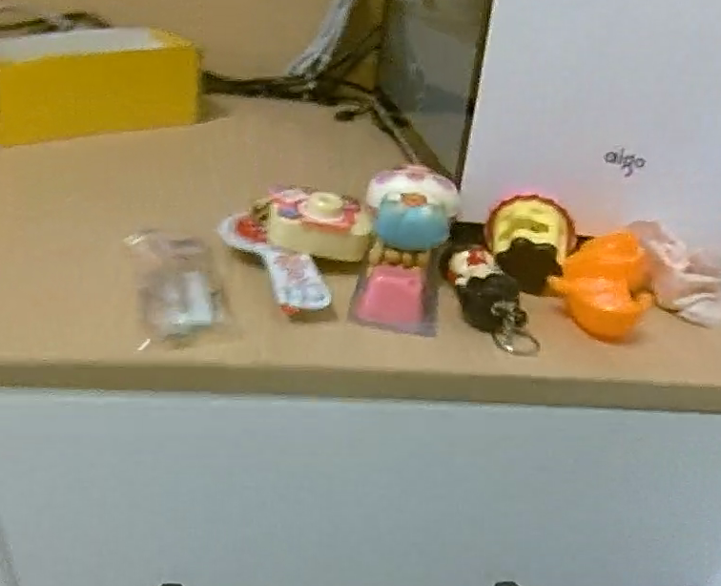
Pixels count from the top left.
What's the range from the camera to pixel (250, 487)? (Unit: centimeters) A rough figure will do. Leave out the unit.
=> 34
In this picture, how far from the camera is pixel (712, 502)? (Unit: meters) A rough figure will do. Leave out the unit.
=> 0.39
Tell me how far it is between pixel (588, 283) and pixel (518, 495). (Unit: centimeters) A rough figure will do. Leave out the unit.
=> 12
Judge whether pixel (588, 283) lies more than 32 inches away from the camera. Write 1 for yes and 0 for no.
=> 0
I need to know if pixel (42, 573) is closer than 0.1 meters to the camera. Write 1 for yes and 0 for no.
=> 0
